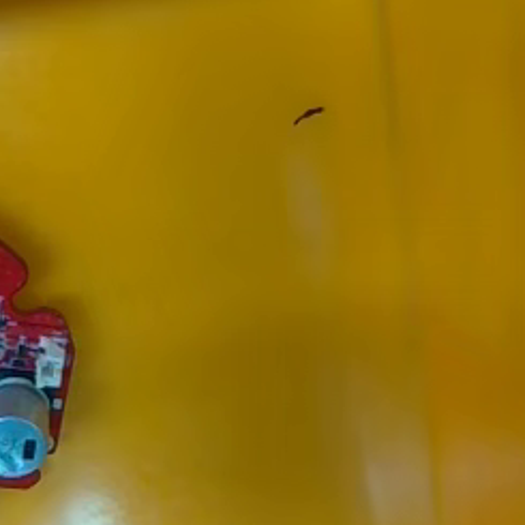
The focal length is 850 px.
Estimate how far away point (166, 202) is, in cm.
19.5
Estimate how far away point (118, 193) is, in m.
0.194
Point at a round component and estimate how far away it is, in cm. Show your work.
Pixel: (13, 425)
Opposite edges: (5, 476), (19, 378)
Apparent span = √((19 − 5)² + (476 − 378)²) = 99 px
Physical span ≈ 2.1 cm
Distance from the camera = focal length × physical span / apparent span = 850 × 2.1 / 99 = 18.0 cm
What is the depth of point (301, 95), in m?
0.193
